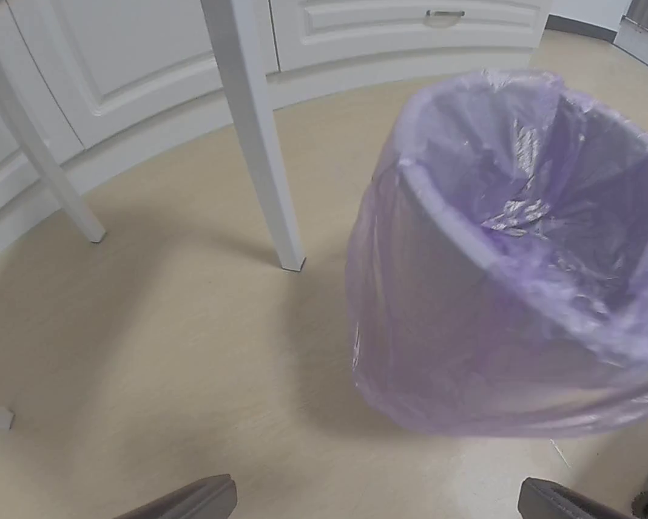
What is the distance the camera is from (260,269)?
416mm

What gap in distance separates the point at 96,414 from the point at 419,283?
0.411m

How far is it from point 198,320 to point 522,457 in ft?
1.328

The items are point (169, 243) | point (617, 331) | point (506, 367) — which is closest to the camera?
point (617, 331)

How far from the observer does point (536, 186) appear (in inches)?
9.08

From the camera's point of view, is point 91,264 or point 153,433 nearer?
point 153,433

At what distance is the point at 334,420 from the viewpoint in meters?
0.290

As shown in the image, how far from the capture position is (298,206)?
0.485 m

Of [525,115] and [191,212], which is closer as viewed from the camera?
[525,115]

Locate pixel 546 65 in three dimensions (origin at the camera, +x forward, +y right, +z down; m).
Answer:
(0.911, 0.759, -0.755)

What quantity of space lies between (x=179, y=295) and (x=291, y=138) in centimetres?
36.5

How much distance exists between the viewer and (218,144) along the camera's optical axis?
2.050 feet

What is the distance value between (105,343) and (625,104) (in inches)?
61.17

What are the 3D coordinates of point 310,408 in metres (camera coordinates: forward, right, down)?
(0.299, -0.017, 0.151)

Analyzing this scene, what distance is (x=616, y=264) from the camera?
0.578 ft

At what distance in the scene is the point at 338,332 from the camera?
1.149 feet

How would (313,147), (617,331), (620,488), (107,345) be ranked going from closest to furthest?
(617,331), (620,488), (107,345), (313,147)

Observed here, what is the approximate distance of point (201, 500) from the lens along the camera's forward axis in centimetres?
6.8

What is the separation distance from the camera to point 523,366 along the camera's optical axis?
10.9cm

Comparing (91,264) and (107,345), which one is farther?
(91,264)

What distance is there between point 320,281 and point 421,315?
26.2cm

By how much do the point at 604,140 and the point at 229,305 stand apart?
1.381 ft

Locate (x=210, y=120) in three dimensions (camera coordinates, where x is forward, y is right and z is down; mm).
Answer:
(639, -238, -292)
